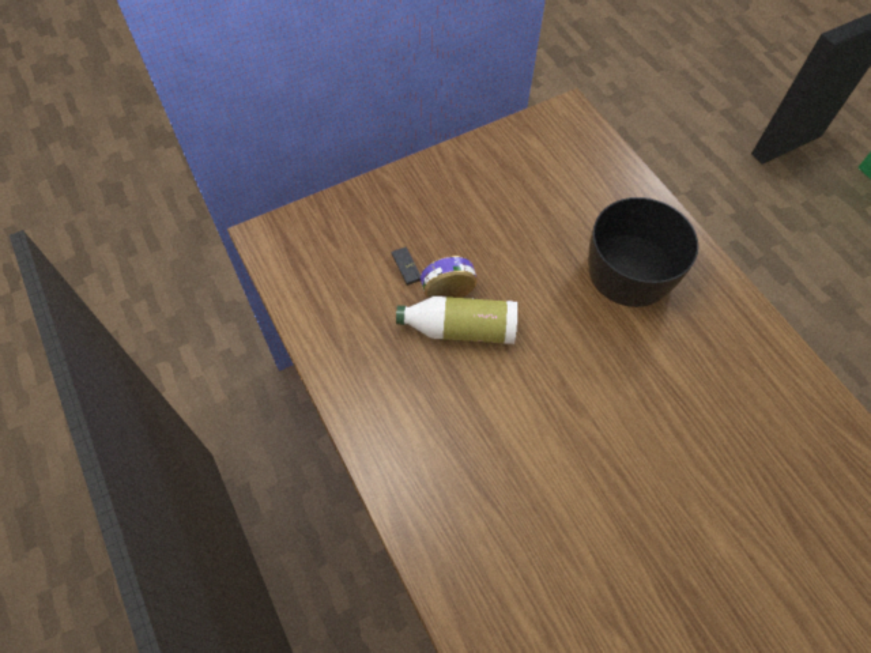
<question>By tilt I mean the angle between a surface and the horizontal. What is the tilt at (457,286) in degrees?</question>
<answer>90</answer>
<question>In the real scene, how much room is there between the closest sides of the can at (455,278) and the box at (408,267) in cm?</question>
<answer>1.9</answer>
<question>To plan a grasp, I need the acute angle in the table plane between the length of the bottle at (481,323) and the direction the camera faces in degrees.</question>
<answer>87</answer>
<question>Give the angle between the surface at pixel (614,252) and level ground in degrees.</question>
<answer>0</answer>
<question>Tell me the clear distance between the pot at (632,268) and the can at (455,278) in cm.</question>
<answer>18.4</answer>
